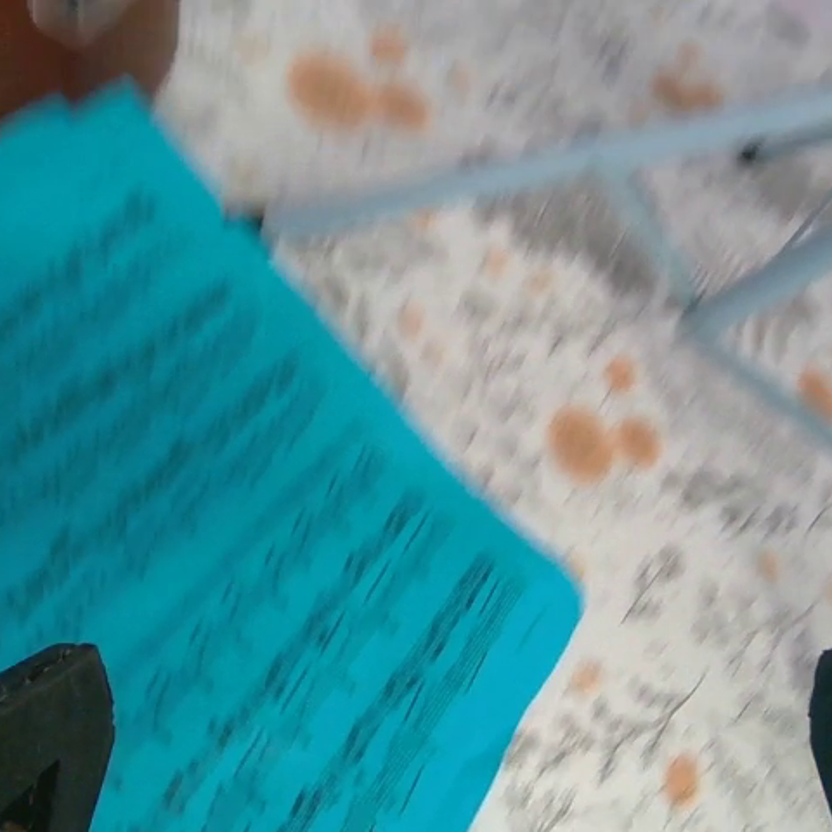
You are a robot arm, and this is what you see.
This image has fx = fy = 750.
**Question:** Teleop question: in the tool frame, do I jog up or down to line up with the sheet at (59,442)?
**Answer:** down

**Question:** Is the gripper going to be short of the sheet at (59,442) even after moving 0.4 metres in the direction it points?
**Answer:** no

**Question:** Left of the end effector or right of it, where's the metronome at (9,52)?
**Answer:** left

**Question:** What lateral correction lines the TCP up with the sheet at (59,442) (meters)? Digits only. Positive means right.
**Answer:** -0.141

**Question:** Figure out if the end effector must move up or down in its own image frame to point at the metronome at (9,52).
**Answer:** up

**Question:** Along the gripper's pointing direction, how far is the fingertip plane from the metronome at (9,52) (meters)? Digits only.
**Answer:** 0.215

